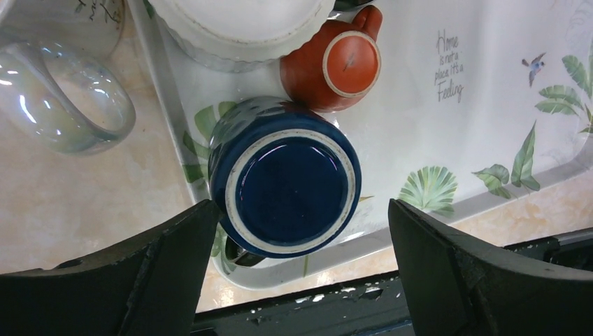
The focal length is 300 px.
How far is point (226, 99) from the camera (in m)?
0.217
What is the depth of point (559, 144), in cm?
33.5
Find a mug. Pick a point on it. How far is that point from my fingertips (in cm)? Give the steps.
Where the fingertips would meet: pixel (301, 207), depth: about 14.9 cm
Mug: pixel (284, 178), depth: about 15.3 cm
Ahead = object depth - fingertip depth = 15.3 - 14.9 = 0.4 cm
Right of the fingertips: about -0.8 cm
Down from the fingertips: about -1.4 cm
Distance = sqrt(ahead^2 + right^2 + down^2) = sqrt(0.4^2 + (-0.8)^2 + (-1.4)^2) = 1.7 cm
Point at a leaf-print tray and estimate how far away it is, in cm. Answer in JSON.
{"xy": [468, 129], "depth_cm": 28.7}
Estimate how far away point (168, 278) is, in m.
0.097
